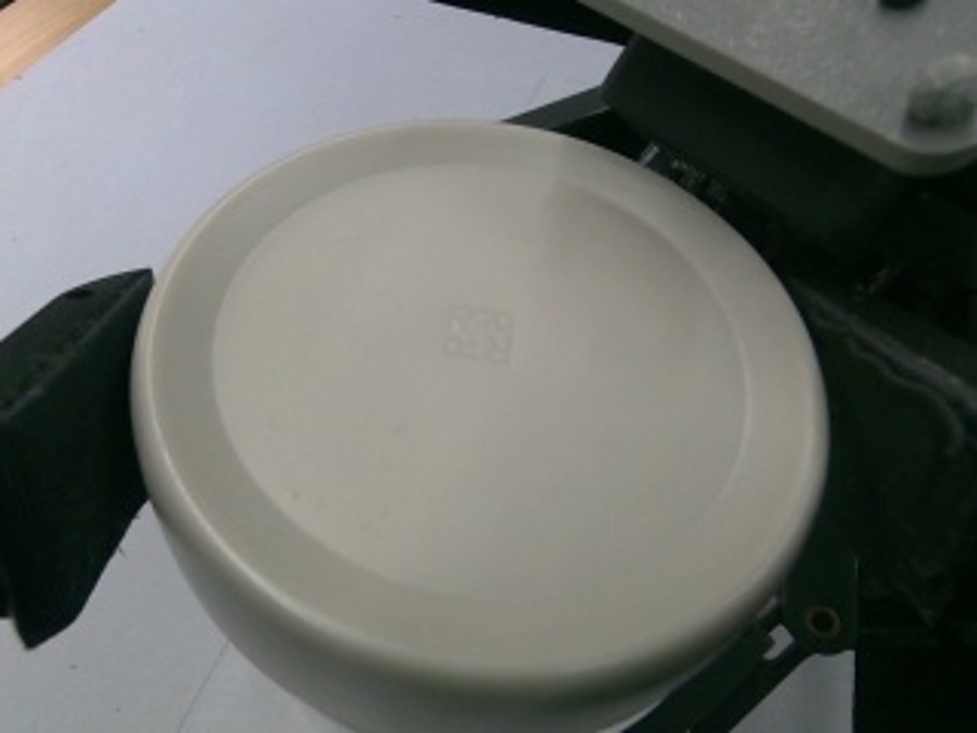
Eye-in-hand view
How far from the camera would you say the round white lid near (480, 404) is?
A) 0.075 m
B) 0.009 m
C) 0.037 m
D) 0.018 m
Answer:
A) 0.075 m
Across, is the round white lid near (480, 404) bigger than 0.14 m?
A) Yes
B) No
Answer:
B) No
